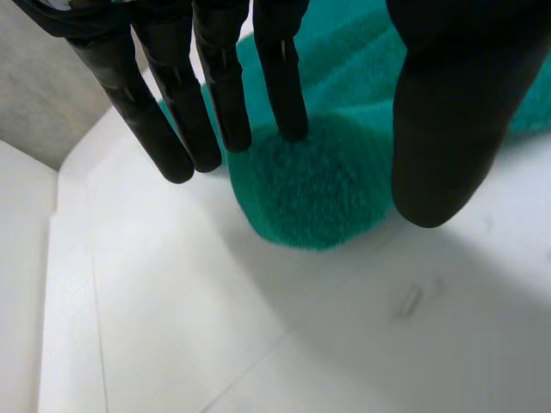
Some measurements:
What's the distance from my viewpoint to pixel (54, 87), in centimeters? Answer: around 52.1 cm
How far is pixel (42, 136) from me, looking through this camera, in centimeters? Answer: around 54.6 cm
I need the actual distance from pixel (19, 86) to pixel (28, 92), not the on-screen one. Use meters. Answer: around 0.013 m
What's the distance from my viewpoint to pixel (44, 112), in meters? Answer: around 0.531 m
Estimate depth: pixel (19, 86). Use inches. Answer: around 19.7 in
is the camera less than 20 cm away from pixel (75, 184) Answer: no
